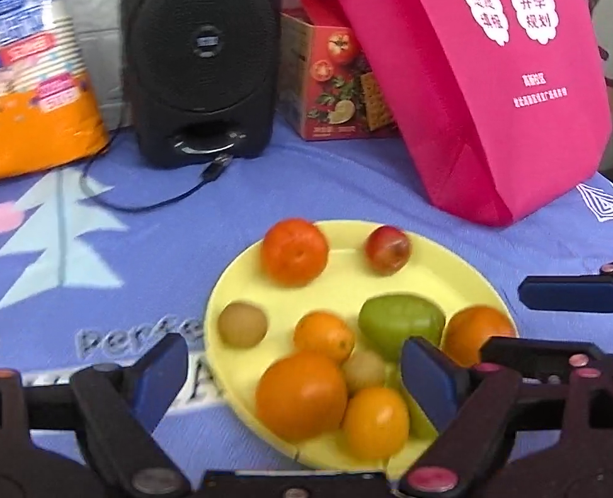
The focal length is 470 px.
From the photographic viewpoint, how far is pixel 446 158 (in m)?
0.358

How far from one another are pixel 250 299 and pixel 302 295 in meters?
0.034

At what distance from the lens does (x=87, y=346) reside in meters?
0.239

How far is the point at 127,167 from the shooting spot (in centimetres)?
38.1

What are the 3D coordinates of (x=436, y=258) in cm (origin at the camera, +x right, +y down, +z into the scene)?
(9.0, 0.7, 31.9)

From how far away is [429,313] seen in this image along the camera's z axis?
9.80 inches

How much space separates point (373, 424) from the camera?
0.206 metres

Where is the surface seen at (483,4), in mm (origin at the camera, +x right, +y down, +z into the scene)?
(166, -224, 371)

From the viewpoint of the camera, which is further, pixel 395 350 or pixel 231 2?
pixel 231 2

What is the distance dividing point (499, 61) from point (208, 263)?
0.991 feet

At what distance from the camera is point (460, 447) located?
0.069 m

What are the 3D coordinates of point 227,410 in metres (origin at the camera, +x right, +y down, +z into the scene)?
(-0.039, 0.082, 0.226)

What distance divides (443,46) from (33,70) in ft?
1.064

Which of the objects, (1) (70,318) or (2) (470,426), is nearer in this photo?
(2) (470,426)

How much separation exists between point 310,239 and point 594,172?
39.1 centimetres

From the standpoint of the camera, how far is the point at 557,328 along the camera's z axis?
29.3 cm

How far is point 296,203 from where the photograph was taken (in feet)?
1.192

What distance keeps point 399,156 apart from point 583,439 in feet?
1.291

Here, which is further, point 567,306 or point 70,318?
point 70,318

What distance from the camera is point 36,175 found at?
354 millimetres

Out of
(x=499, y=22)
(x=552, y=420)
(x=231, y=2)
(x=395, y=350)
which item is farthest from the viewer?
(x=499, y=22)

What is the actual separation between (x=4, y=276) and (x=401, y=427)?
261 millimetres

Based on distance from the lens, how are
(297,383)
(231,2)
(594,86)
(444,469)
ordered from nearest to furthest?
(444,469), (297,383), (231,2), (594,86)
